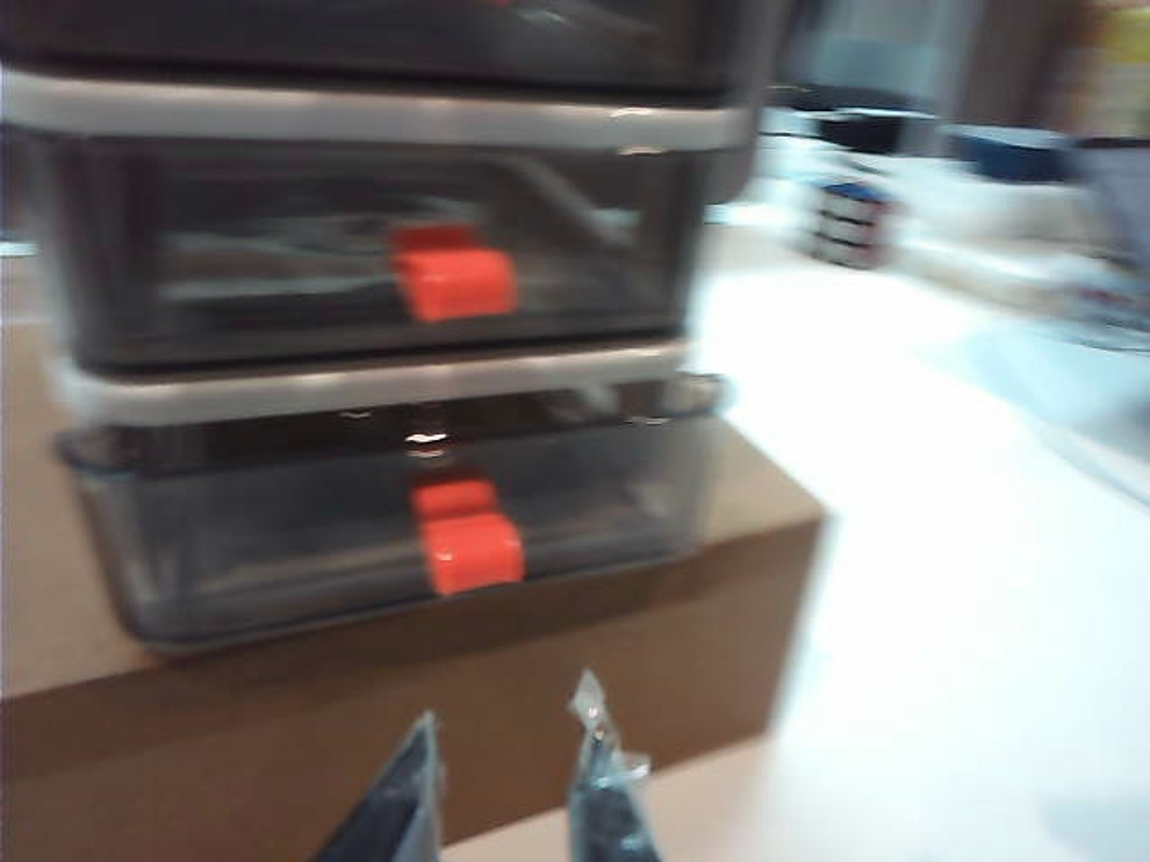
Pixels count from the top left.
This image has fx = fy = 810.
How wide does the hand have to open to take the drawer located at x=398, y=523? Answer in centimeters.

4.6 cm

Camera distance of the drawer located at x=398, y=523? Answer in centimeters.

18.3 cm

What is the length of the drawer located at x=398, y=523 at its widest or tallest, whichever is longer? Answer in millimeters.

137 mm

